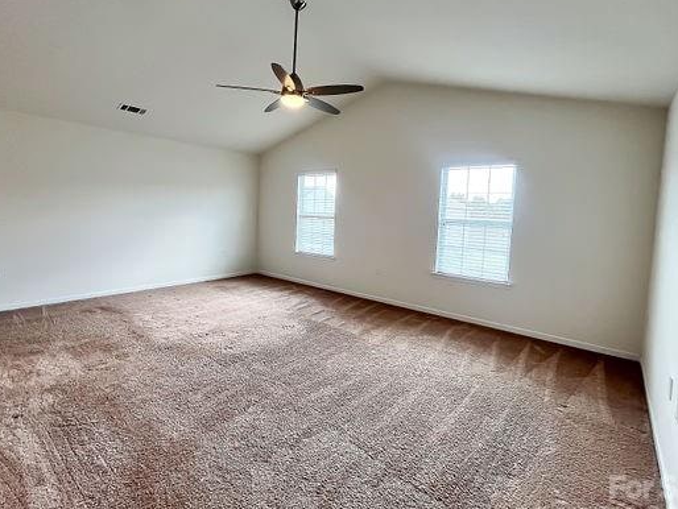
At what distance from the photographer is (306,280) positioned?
681 cm

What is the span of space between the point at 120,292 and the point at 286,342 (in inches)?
130

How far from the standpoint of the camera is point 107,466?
81.3 inches

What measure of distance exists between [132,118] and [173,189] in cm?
140

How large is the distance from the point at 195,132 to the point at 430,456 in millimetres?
5548

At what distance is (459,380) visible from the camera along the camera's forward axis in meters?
3.34

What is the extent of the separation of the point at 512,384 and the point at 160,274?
539cm

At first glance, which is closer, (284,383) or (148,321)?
(284,383)

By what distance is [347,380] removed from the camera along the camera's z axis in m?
3.24

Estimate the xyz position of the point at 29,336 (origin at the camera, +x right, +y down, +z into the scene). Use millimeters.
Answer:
(-3250, 859, 3841)

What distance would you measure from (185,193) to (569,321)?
5.90m

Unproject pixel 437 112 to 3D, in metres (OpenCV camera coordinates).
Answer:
(1.29, -1.89, 4.93)

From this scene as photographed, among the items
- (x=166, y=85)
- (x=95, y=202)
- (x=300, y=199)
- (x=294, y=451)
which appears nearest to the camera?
(x=294, y=451)

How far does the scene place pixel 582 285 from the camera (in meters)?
4.17

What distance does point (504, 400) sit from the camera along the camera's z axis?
305 cm

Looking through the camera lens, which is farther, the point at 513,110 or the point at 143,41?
the point at 513,110

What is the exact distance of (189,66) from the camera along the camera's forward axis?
158 inches

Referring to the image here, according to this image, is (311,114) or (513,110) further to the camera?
(311,114)

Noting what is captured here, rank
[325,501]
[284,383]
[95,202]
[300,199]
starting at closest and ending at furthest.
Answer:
1. [325,501]
2. [284,383]
3. [95,202]
4. [300,199]

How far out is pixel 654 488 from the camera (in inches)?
85.7

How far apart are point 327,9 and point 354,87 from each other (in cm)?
70

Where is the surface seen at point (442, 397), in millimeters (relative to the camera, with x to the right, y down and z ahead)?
(803, 1113, 3037)

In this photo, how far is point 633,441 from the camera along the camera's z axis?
261 centimetres
